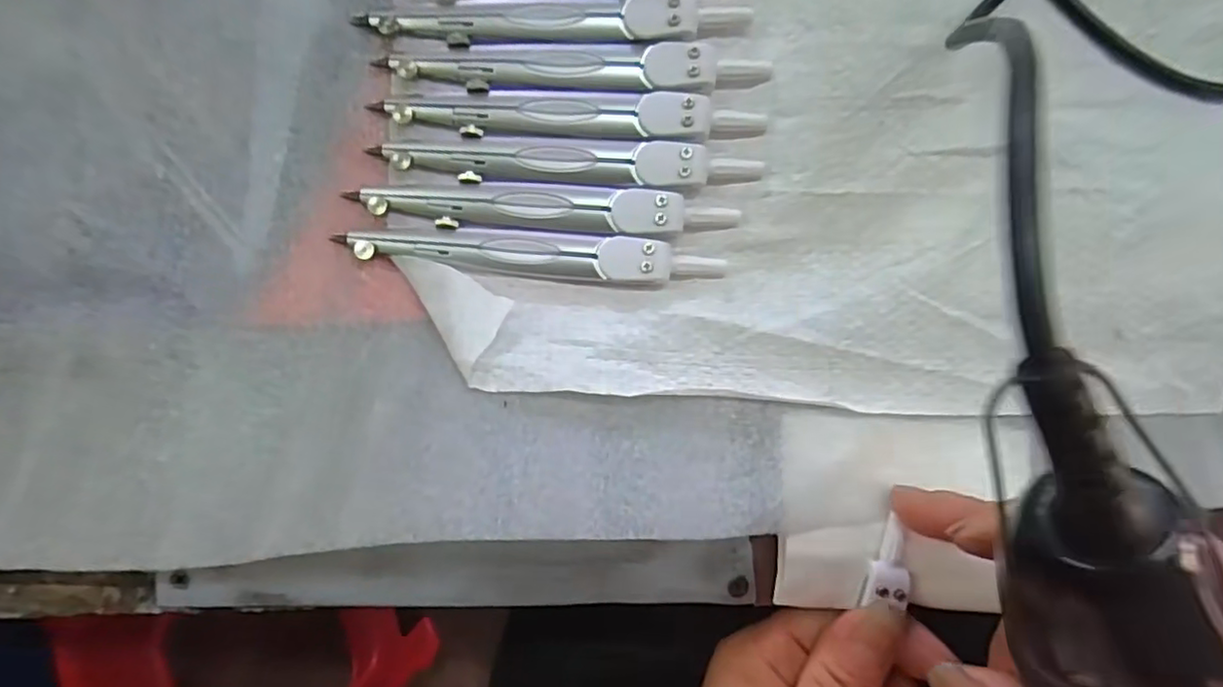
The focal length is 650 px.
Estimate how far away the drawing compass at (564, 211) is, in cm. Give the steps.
Endpoints: (345, 198), (740, 216)
True size ≈ 13.1 cm
Size in the image = sqrt((740 - 345)^2 + (216 - 198)^2) = 395 px
Distance from the camera = focal length * true size / size in the image = 650 * 13.1 / 395 = 21.6 cm
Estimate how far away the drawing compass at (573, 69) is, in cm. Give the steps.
Endpoints: (378, 66), (773, 66)
True size ≈ 13.0 cm
Size in the image = 773 - 378 = 395 px
Distance from the camera = focal length * true size / size in the image = 650 * 13.0 / 395 = 21.4 cm
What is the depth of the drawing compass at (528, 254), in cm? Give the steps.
Endpoints: (334, 242), (726, 264)
True size ≈ 13.0 cm
Size in the image = sqrt((726 - 334)^2 + (264 - 242)^2) = 393 px
Distance from the camera = focal length * true size / size in the image = 650 * 13.0 / 393 = 21.5 cm
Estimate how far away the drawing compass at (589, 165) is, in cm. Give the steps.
Endpoints: (389, 165), (764, 165)
True size ≈ 12.4 cm
Size in the image = 764 - 389 = 375 px
Distance from the camera = focal length * true size / size in the image = 650 * 12.4 / 375 = 21.5 cm
